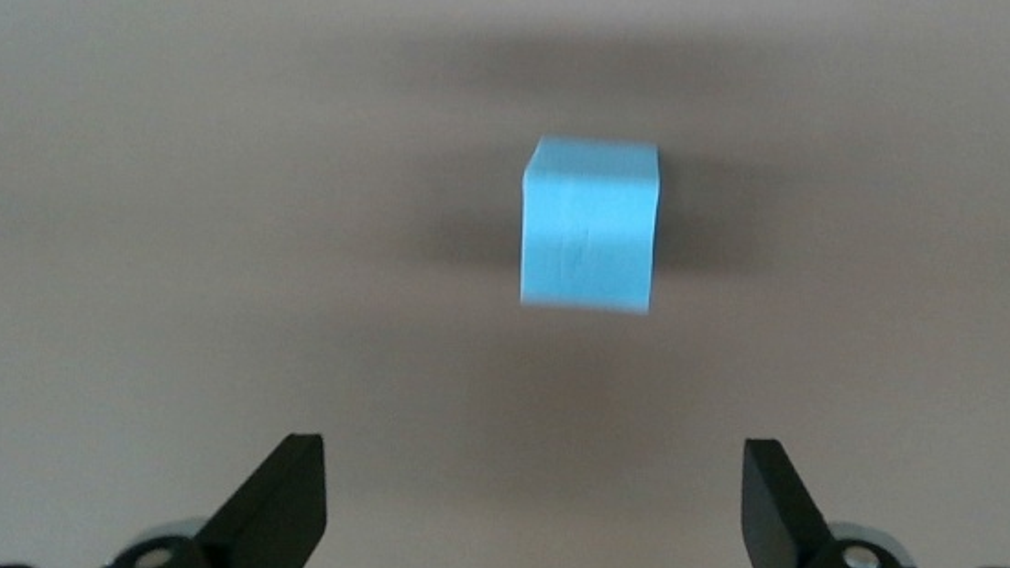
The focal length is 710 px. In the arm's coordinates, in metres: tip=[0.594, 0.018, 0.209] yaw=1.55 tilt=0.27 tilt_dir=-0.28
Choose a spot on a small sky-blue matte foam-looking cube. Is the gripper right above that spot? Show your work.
Small sky-blue matte foam-looking cube: at (589, 189)
Where the gripper would land: (581, 204)
Gap right in the image ~ 0.004 m
Gap up in the image ~ 0.007 m
Image right, in the arm's axes = (cos(yaw), sin(yaw)) = (cos(1.55), sin(1.55)) = (0.021, 1.000)
Image up, in the arm's axes = (-sin(yaw), cos(yaw)) = (-1.000, 0.021)
Move = gap right * image right + gap up * image up = 0.004 * (0.021, 1.000) + 0.007 * (-1.000, 0.021) = (-0.007, 0.004) m
Target = tip + move = (0.594, 0.018) + (-0.007, 0.004) = (0.587, 0.022) m
Distance to move = sqrt((-0.007)**2 + 0.004**2) = 0.008 m
Lined up (within 0.02 m)? 0.008 < 0.02, so yes
